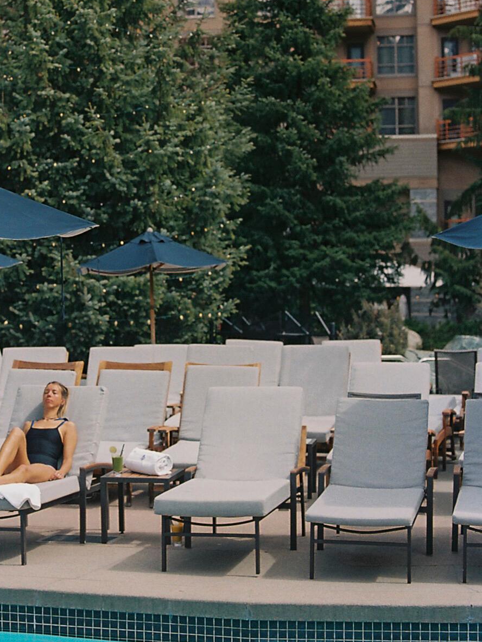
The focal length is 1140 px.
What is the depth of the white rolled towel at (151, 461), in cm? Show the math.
Endpoints: (124, 457), (172, 466)
True size ≈ 32.7 cm
Apparent size = √((172 - 124)² + (466 - 457)²) = 49 px
Distance from the camera = focal length × true size / apparent size = 1140 × 32.7 / 49 = 760.8 cm
